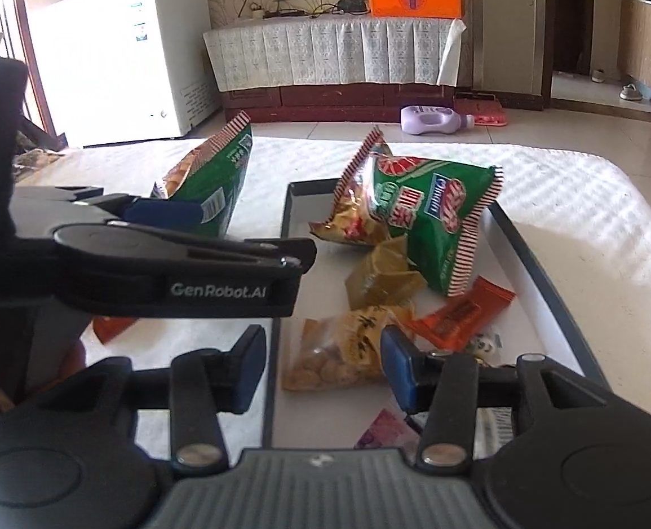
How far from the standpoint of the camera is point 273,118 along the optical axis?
202.0 centimetres

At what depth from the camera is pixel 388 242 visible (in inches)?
10.92

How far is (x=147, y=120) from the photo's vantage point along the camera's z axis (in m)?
1.916

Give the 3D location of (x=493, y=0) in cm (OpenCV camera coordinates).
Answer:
(87.4, -134.0, 170.8)

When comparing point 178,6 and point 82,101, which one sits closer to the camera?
point 178,6

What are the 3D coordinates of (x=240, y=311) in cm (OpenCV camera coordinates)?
(-3.1, 1.8, 15.3)

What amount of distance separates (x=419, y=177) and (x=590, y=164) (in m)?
0.316

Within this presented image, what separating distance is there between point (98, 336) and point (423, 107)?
177.9 cm

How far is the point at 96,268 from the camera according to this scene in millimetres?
117

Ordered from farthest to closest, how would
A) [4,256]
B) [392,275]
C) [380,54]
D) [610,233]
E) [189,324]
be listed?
[380,54] → [610,233] → [189,324] → [392,275] → [4,256]

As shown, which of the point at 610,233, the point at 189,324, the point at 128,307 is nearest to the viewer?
the point at 128,307

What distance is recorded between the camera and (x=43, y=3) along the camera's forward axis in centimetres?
172.5

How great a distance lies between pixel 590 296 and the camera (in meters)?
0.275

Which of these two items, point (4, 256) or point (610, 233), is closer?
point (4, 256)

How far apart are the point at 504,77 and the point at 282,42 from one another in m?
1.204

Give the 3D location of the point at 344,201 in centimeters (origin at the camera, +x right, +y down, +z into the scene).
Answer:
(1.5, -5.1, 33.2)

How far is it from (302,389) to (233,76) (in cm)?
200.3

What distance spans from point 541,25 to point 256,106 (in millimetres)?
1586

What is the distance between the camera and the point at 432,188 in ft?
0.933

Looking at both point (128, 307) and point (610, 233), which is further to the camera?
point (610, 233)

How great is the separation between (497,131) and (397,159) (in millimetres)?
1730

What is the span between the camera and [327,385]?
0.757 ft

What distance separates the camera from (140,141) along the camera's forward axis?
2.026 metres
